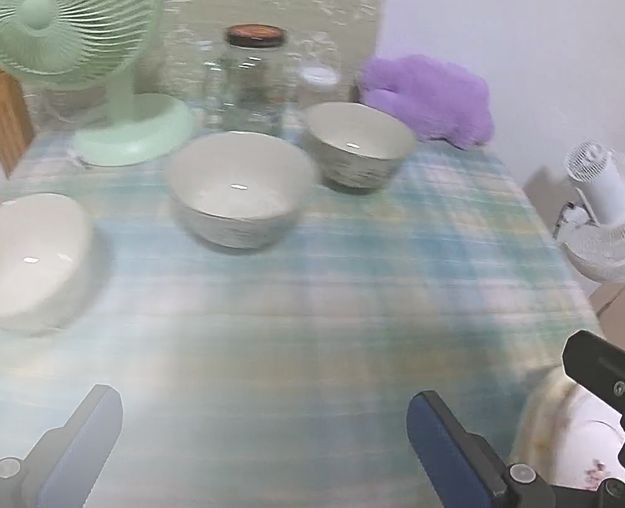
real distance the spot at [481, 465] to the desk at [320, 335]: 22.1cm.
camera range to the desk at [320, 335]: 29.1cm.
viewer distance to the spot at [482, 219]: 43.6cm.
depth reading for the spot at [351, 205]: 40.4cm.
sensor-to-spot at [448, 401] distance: 26.9cm.
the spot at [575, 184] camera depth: 56.6cm.
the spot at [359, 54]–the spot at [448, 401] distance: 48.7cm.
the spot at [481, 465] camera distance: 7.3cm.
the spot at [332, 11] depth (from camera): 46.8cm.
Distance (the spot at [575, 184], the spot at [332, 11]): 50.0cm.
